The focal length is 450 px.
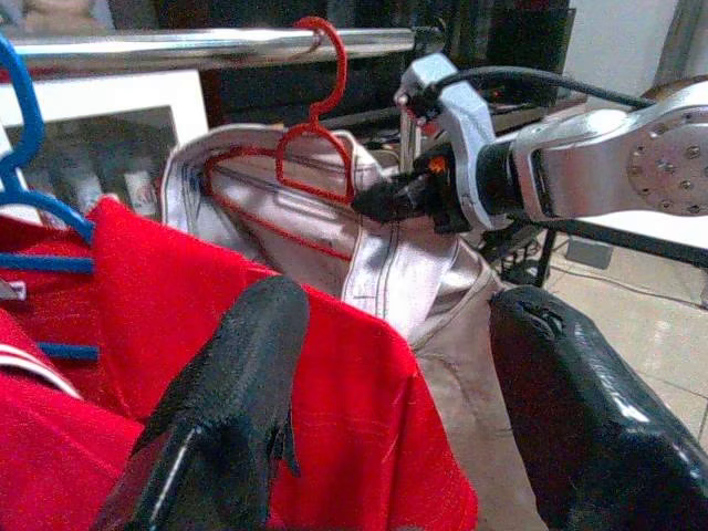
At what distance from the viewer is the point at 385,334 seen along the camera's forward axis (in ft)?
0.62

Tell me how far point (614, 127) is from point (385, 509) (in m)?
0.22

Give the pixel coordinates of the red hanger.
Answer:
[315, 132]

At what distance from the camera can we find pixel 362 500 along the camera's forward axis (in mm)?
194

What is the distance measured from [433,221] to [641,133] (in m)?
0.14

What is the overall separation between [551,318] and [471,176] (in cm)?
21.8

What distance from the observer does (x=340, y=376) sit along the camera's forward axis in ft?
0.64

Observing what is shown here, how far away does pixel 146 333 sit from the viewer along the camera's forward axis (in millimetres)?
194

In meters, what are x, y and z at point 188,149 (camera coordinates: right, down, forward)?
(-0.140, -0.095, 0.373)

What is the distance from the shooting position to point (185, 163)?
0.38 metres

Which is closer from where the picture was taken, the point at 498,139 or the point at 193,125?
the point at 498,139

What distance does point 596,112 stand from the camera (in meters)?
0.25

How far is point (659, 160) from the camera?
0.22m

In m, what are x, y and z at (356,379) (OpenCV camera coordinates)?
(-0.001, 0.050, 0.194)

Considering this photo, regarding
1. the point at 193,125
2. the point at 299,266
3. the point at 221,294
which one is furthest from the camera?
the point at 193,125

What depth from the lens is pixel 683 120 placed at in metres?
0.21

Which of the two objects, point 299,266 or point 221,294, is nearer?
point 221,294

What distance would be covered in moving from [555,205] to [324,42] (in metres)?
0.18
